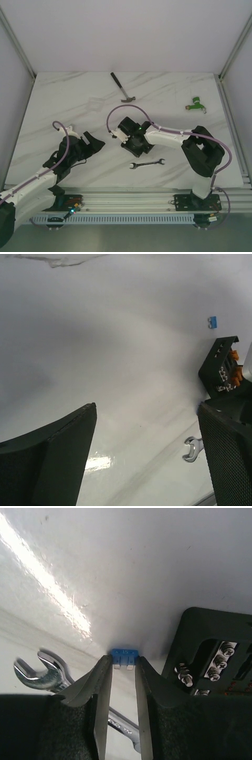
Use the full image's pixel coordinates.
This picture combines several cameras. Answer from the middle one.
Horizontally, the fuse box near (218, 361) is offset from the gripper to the right.
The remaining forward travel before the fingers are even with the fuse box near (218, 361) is 13.3 centimeters.
